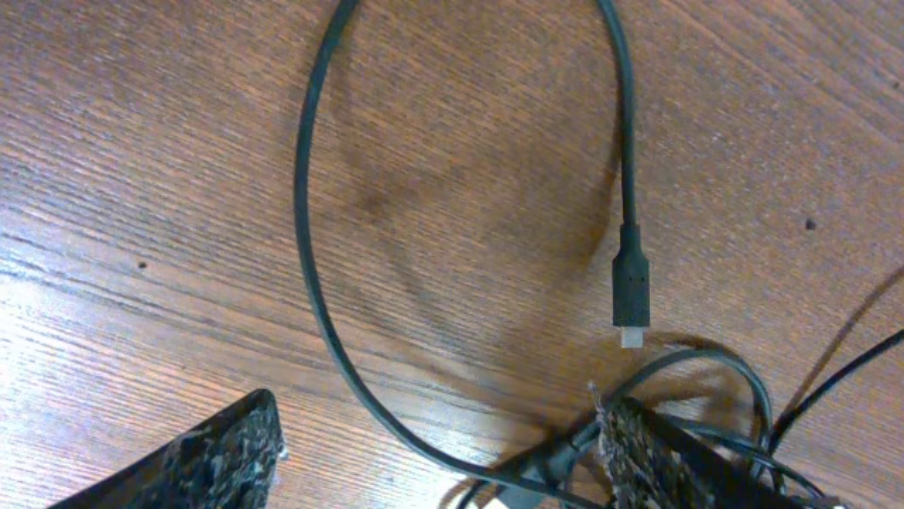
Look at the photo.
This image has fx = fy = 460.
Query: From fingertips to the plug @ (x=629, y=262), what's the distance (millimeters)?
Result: 93 millimeters
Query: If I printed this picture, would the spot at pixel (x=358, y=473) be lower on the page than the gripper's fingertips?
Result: yes
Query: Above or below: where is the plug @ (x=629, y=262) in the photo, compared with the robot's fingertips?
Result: above
